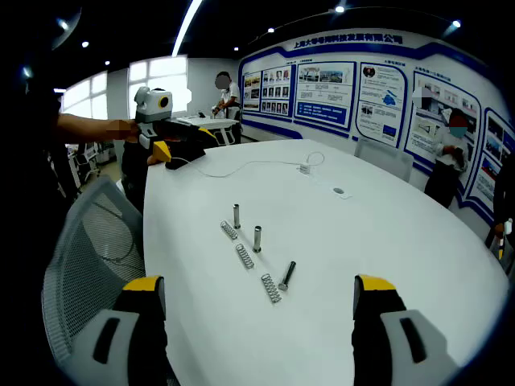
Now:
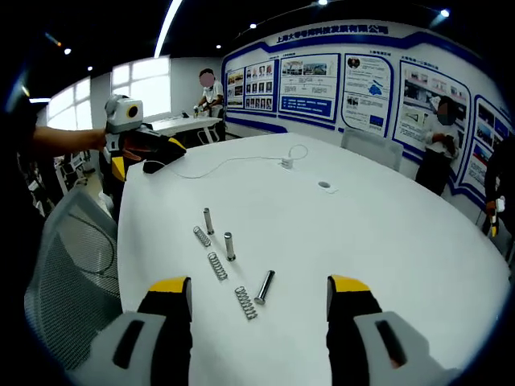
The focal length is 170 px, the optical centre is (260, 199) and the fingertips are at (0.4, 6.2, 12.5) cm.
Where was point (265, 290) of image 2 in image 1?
[287, 278]
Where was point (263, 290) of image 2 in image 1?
[286, 278]
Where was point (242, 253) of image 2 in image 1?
[267, 246]
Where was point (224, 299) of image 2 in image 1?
[250, 285]
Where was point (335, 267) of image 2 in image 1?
[351, 266]
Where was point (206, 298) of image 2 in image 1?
[233, 284]
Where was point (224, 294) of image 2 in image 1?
[251, 281]
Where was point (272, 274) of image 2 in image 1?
[294, 265]
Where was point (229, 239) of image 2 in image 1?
[258, 232]
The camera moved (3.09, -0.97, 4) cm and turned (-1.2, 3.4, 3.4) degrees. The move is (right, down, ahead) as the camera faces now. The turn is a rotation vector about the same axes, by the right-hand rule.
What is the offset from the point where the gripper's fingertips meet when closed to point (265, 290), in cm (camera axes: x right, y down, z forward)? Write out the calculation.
Same point in image 1: (287, 278)
Lens distortion: too large to triangulate
Estimated depth ~ 22.2 cm
Right of the camera ~ 0.7 cm
Down from the camera ~ 13.3 cm
From the fingertips = (right, down, depth) - fingertips = (0.7, 13.3, 22.2) - (0.4, 6.2, 12.5) = (0.3, 7.1, 9.7) cm
Between the fingers? no
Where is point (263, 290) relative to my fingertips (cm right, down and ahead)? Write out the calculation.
Same point in image 1: (286, 278)
Lens distortion: too large to triangulate
Estimated depth ~ 22.1 cm
Right of the camera ~ 0.5 cm
Down from the camera ~ 13.3 cm
From the fingertips = (right, down, depth) - fingertips = (0.5, 13.3, 22.1) - (0.4, 6.2, 12.5) = (0.1, 7.1, 9.6) cm
Between the fingers? no
